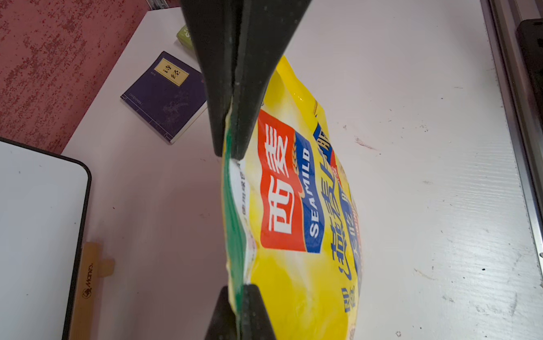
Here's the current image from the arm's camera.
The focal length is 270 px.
distance from camera to point (x=169, y=178)?
1: 42.1 cm 2: 95.9 cm 3: 27.9 cm 4: 63.5 cm
1
the depth at the wooden stand near (x=87, y=280)?
1: 31.6 cm 2: 59.5 cm
1
Estimate the camera's range to point (x=324, y=166).
1: 9.4 cm 2: 20.7 cm 3: 4.3 cm
2
